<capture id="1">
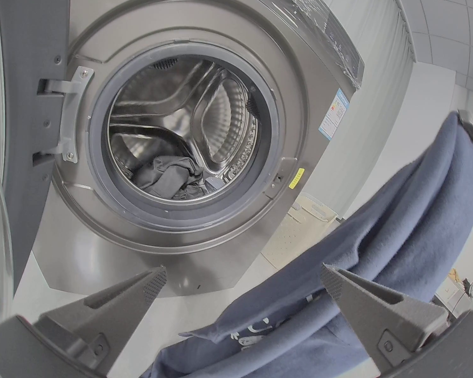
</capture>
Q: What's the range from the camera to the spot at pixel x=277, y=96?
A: Around 260 millimetres
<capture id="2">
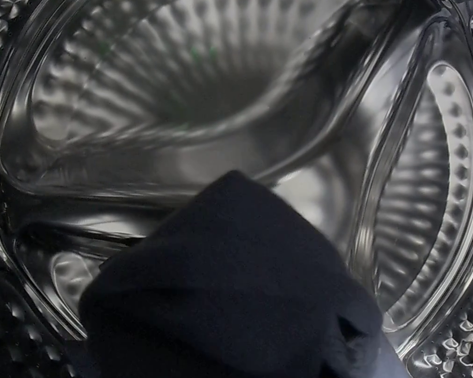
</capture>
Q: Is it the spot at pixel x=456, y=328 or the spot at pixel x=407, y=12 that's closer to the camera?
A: The spot at pixel x=407, y=12
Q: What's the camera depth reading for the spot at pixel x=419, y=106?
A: Around 172 millimetres
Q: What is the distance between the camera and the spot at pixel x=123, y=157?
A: Around 164 millimetres
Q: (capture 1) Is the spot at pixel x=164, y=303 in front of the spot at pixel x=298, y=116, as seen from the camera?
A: Nope
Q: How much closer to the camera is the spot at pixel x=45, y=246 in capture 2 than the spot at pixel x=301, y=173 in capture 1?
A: 197 millimetres
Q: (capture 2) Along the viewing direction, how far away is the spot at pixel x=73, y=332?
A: Around 183 millimetres
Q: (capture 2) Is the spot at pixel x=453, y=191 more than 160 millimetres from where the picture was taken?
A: Yep
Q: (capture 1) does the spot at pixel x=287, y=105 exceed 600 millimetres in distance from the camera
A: Nope
